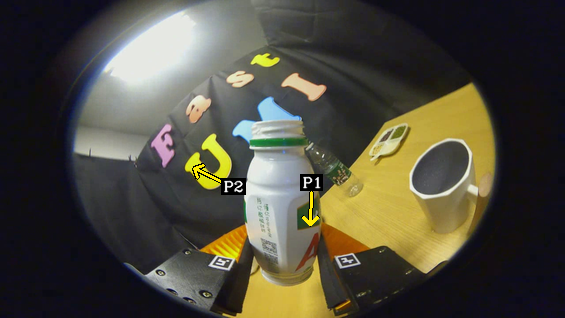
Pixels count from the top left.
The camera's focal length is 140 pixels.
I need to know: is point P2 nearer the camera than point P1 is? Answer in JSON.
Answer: {"answer": false}
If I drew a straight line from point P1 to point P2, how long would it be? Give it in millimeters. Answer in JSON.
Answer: {"answer_mm": 956}
